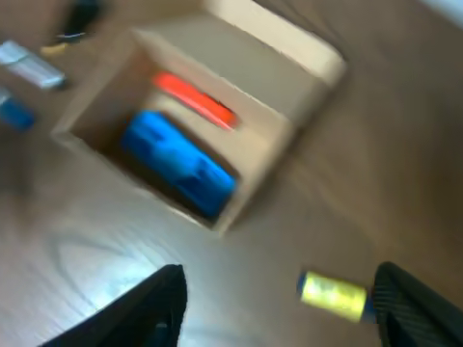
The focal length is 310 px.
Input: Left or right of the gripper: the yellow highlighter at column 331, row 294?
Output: Right
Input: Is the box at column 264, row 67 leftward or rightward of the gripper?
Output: Left
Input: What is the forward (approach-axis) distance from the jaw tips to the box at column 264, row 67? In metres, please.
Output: 0.320 m
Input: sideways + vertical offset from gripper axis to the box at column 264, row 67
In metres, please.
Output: Left by 0.018 m; up by 0.030 m
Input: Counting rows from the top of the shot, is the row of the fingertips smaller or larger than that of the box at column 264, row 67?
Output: Larger
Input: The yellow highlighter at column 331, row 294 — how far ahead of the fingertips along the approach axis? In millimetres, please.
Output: 209 mm
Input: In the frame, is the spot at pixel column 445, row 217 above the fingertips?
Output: Yes
